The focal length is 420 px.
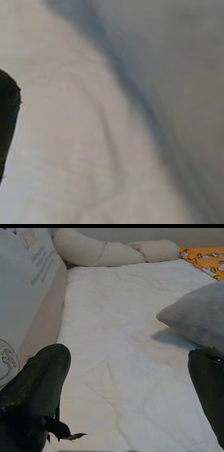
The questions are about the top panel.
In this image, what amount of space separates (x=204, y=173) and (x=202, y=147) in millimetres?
11

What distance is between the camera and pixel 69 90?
0.323 metres

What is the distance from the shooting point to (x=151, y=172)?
0.275 metres

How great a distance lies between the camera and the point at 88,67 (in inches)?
13.20

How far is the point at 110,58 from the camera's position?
0.339 meters

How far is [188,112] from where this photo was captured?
19.3cm

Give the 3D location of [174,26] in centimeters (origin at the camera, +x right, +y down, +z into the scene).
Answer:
(3.3, -4.4, 21.2)

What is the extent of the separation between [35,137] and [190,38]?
14.3 cm

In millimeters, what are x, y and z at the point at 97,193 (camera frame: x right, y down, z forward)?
(-9, 50, 271)

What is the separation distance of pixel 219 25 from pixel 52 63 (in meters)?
0.178

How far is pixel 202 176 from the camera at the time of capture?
0.179 meters

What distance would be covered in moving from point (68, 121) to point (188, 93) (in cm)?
12.9

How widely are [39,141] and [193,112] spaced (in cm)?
13.9

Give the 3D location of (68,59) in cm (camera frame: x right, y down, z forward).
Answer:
(-3.6, -4.4, 34.3)

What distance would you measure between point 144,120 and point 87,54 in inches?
3.24

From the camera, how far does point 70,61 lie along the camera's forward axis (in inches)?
13.43

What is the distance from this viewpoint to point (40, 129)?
30.3 cm

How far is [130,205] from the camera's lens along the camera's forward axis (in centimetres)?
26.4
